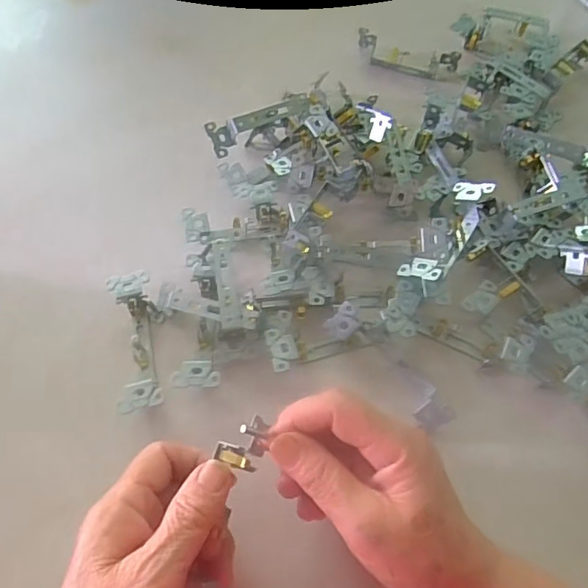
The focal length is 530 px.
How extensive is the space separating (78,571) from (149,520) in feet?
0.131

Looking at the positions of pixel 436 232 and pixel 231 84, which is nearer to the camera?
pixel 436 232

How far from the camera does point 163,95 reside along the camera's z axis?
53.2cm

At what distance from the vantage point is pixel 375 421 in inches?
11.11

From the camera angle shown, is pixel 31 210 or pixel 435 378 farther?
pixel 31 210

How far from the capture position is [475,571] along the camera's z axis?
0.861 ft

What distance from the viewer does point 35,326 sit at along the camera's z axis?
1.340 ft

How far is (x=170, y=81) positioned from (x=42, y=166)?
0.159m

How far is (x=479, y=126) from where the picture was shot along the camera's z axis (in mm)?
498

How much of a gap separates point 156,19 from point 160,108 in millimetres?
140

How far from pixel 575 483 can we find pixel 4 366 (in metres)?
0.415

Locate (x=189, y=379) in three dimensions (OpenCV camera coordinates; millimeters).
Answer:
(-72, 58, 361)

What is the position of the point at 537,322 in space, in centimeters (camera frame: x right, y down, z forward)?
(18.3, 2.2, 39.7)

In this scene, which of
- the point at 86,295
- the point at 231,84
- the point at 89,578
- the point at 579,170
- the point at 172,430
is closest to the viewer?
the point at 89,578

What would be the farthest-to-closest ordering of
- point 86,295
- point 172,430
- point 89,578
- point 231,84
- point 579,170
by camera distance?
point 231,84, point 579,170, point 86,295, point 172,430, point 89,578

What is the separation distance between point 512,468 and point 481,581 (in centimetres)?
11.9

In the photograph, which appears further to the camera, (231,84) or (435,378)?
(231,84)

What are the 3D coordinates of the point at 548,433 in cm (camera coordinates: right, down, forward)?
(17.9, 9.8, 37.1)

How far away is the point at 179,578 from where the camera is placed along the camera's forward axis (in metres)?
0.252

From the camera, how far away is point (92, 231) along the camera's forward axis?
445 millimetres

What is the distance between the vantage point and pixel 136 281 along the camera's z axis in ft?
1.293

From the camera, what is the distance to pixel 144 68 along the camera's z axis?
0.549 meters

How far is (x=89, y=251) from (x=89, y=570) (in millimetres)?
261
